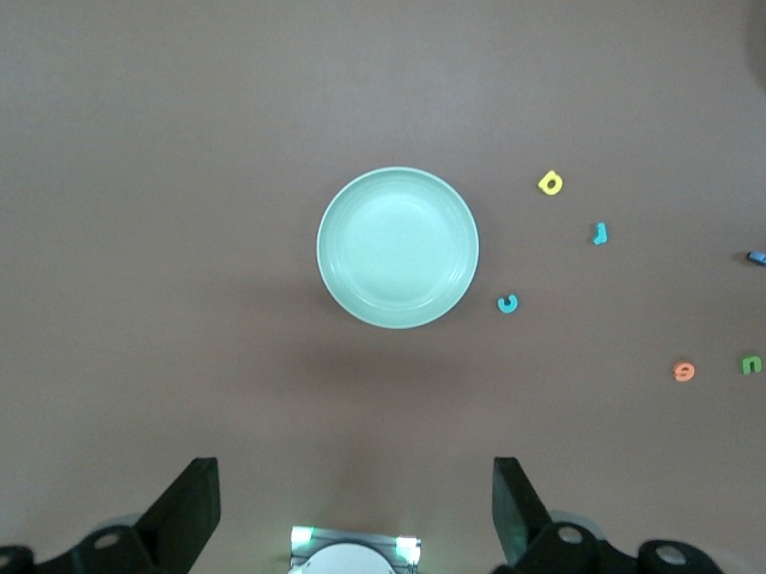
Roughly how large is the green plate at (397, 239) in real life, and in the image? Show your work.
True size ≈ 19.6 cm
Edges: (340, 304), (454, 191)
Apparent size = √((454 - 340)² + (304 - 191)²) = 161 px
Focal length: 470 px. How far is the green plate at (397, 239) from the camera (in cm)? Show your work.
Depth = focal length × true size / apparent size = 470 × 19.6 / 161 = 57.2 cm
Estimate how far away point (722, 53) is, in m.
0.527
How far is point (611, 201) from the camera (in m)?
0.569
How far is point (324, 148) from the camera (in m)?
0.562
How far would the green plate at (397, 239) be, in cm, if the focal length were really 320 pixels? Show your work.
Depth = focal length × true size / apparent size = 320 × 19.6 / 161 = 39.0 cm
